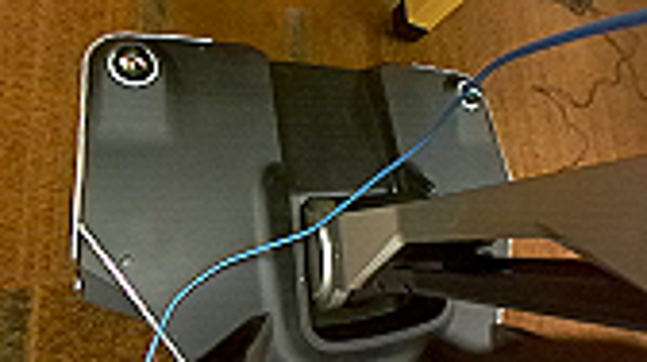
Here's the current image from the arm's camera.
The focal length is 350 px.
Operator: Which is the more faraway one, pixel <286, 182> or pixel <283, 32>?
Robot: Pixel <283, 32>.
Operator: Of pixel <506, 263> and pixel <494, 167>, which has the smaller depth?
Robot: Pixel <506, 263>.
Operator: Would pixel <564, 132> be farther from the viewpoint than pixel <32, 271>? Write 1 for yes and 0 for no.
Robot: 1
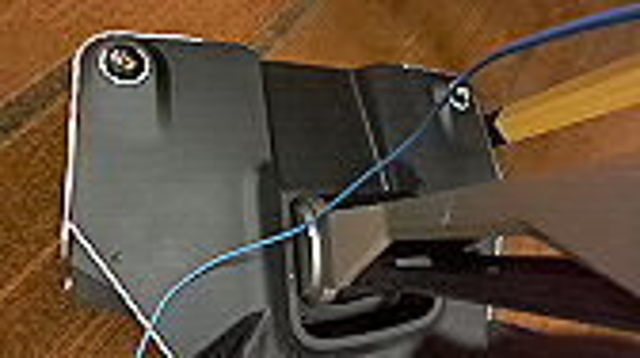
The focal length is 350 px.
Operator: Which is the more faraway one, pixel <428, 272> or pixel <348, 260>?
Robot: Pixel <348, 260>.
Operator: Of pixel <13, 85> and pixel <241, 222>, which has the smaller depth?
Robot: Pixel <241, 222>.
Operator: Would pixel <287, 333> be farther from the viewpoint than pixel <588, 154>? Write 1 for yes and 0 for no.
Robot: 0
